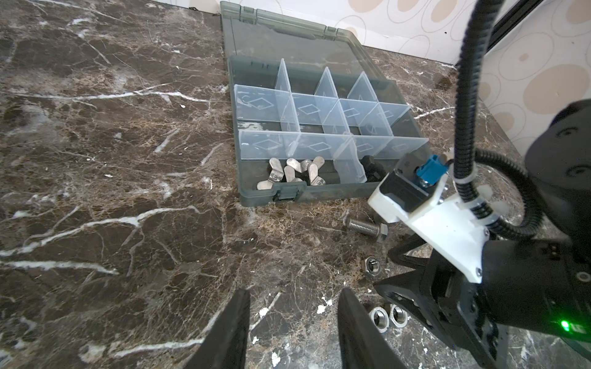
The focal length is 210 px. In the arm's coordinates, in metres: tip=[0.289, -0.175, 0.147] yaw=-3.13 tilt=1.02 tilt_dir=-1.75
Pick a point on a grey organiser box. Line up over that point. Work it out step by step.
Grey organiser box: pixel (317, 103)
Where the gripper would land: (252, 305)
Error right in the image: about 0.062 m
Error up in the image: about 0.238 m
Image right, in the arm's axes = (cos(yaw), sin(yaw)) = (cos(-3.13), sin(-3.13)) = (-1.000, -0.012)
Image up, in the arm's axes = (-sin(yaw), cos(yaw)) = (0.012, -1.000)
Move = error right * image right + error up * image up = 0.062 * (-1.000, -0.012) + 0.238 * (0.012, -1.000) = (-0.059, -0.239) m
New position = tip + move = (0.289, -0.175) + (-0.059, -0.239) = (0.230, -0.414) m
Length of the move = sqrt((-0.059)^2 + (-0.239)^2) = 0.246 m
Lined up already (within 0.02 m)? 0.246 >= 0.02, so no
